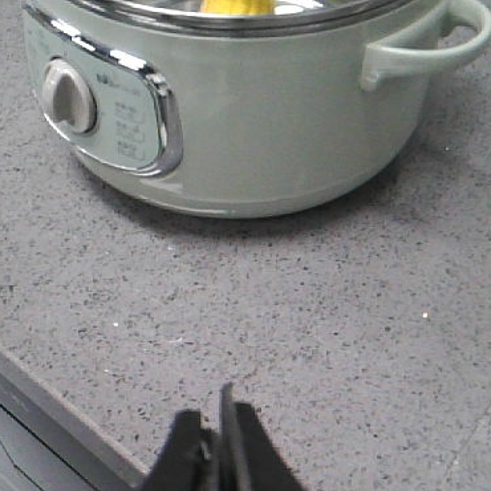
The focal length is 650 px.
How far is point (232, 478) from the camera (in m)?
0.092
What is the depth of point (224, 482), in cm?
9.5
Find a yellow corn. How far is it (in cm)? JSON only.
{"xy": [239, 1], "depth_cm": 39.6}
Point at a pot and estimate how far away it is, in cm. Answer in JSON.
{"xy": [206, 114], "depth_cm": 32.1}
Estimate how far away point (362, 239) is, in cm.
39.5
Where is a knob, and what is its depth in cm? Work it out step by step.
Pixel: (68, 101)
Edge pixels: (44, 70), (90, 127)
Apparent size = sqrt((90 - 44)^2 + (127 - 70)^2) = 73 px
True size: about 3.9 cm
Distance = focal length * true size / apparent size = 650 * 3.9 / 73 = 34.7 cm
